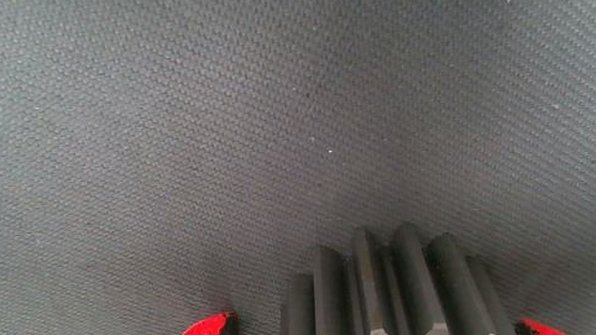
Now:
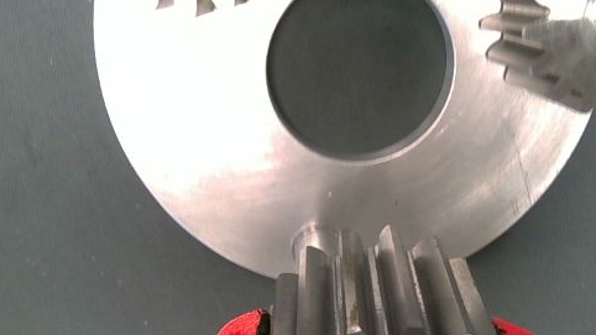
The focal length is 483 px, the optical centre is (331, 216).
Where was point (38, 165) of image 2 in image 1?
[408, 6]
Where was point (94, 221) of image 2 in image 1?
[463, 135]
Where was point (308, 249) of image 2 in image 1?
on the gripper
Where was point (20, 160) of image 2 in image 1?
out of view
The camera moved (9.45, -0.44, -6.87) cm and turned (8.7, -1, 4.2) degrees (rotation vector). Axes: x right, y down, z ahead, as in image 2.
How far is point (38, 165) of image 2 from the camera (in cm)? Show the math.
Same point in image 1: (408, 6)
Lens distortion: small
Without the rotation = (408, 6) rotated by (-8.7, 1, -4.2) degrees = (400, 83)
Parallax in x = 400 - 38 = 362 px
Pixels from centre = 400 - 331 = 69 px
Depth = (focal length * move right - pixels from centre * move ahead) / parallax = (483 * 9.45 - 69 * (-6.87)) / 362 = (4564.35 - (-474.03)) / 362 = 5038.38 / 362 = 13.9 cm
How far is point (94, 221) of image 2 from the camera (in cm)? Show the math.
Same point in image 1: (463, 135)
Lens distortion: small
Without the rotation = (463, 135) rotated by (-8.7, 1, -4.2) degrees = (466, 199)
Parallax in x = 466 - 94 = 372 px
Pixels from centre = 466 - 331 = 135 px
Depth = (focal length * move right - pixels from centre * move ahead) / parallax = (483 * 9.45 - 135 * (-6.87)) / 372 = (4564.35 - (-927.45)) / 372 = 5491.8 / 372 = 14.8 cm
